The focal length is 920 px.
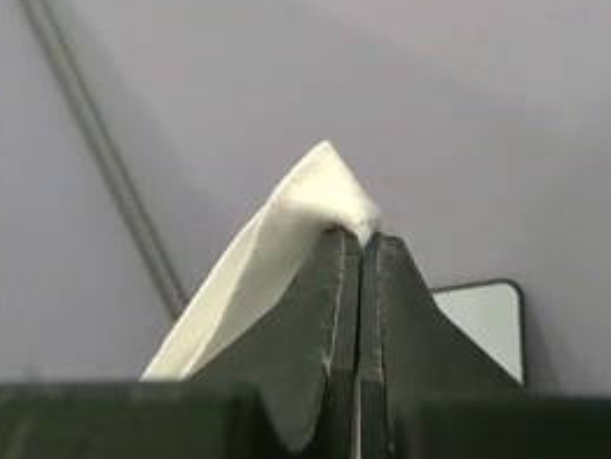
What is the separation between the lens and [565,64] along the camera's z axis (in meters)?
0.881

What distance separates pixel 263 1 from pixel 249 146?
0.633 ft

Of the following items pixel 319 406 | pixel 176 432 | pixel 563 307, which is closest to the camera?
pixel 176 432

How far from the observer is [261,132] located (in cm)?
112.2

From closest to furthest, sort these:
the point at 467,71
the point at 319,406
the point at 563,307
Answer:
the point at 319,406 → the point at 467,71 → the point at 563,307

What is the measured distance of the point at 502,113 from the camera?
3.097 feet

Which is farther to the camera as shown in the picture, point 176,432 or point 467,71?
point 467,71

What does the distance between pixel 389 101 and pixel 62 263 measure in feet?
1.560

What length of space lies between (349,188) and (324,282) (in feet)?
0.102

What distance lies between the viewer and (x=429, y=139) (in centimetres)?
100.4

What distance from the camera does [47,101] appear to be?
47.26 inches

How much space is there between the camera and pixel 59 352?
117.7 centimetres

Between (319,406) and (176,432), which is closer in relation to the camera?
(176,432)

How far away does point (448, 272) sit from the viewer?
3.538ft

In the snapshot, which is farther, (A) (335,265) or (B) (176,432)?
(A) (335,265)

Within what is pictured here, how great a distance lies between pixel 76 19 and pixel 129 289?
1.194 ft

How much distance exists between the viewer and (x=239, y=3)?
104.8cm

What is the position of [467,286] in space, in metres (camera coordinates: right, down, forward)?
(0.189, 0.066, 1.068)

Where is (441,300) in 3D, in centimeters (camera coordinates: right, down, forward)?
(16.0, 8.2, 107.9)

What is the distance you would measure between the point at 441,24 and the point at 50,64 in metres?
0.548

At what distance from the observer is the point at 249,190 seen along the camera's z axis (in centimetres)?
117.7

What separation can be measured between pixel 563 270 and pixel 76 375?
615 mm

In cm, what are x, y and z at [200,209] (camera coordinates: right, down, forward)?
(-13.7, -2.9, 123.6)
